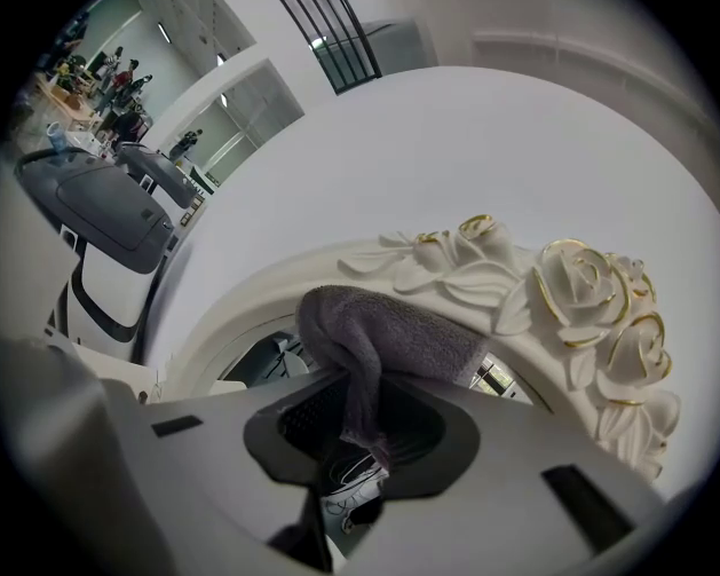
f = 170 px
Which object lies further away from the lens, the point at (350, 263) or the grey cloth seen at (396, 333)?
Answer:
The point at (350, 263) sits farther back.
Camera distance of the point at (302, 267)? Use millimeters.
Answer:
That's 145 mm.
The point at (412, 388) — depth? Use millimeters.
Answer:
76 mm from the camera.
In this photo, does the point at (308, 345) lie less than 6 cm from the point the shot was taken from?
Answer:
no
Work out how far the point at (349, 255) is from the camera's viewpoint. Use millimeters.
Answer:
Estimated at 124 mm.
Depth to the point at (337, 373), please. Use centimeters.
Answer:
I'd say 10 cm.
